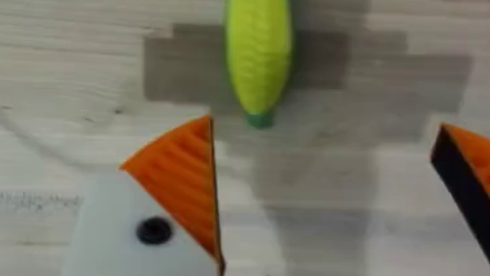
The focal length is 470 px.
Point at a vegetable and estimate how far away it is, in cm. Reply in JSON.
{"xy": [258, 27], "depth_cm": 22.9}
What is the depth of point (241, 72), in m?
0.240
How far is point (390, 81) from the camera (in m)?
0.270
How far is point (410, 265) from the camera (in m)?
0.327
